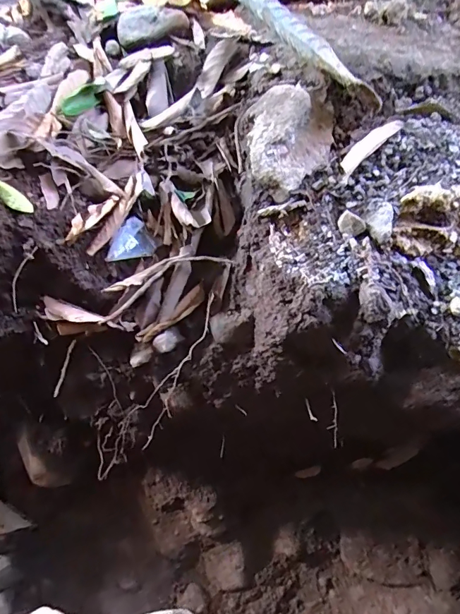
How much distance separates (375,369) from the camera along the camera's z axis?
18.16 inches

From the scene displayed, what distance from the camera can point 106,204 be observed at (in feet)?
1.563

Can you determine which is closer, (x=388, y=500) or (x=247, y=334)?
(x=247, y=334)

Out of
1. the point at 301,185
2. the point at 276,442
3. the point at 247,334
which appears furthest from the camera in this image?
the point at 276,442

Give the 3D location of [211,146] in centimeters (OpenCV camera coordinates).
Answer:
(-2.4, -20.4, 52.4)

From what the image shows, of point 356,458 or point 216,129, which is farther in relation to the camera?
point 356,458

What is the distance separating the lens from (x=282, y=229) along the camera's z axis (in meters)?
0.447

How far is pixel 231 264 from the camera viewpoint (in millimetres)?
492

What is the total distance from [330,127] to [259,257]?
16.4 centimetres

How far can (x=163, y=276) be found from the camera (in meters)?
0.486

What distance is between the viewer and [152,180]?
0.526 meters

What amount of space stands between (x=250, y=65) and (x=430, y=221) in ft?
0.971

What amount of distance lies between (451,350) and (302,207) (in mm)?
224

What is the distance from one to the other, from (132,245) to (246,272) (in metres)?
0.146

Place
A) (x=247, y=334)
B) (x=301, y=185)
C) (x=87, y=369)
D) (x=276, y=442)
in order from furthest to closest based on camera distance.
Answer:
1. (x=276, y=442)
2. (x=87, y=369)
3. (x=247, y=334)
4. (x=301, y=185)

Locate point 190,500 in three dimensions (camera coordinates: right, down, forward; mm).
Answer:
(-78, 384, 818)

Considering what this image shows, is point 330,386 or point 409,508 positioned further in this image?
point 409,508

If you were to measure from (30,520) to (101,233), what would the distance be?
2.645 ft

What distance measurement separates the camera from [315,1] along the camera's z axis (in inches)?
22.59

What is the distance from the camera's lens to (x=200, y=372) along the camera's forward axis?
521mm

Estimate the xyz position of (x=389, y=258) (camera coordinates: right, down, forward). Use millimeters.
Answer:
(167, -51, 431)

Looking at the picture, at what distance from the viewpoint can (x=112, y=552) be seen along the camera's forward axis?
885 millimetres

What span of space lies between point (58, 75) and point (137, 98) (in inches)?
3.96
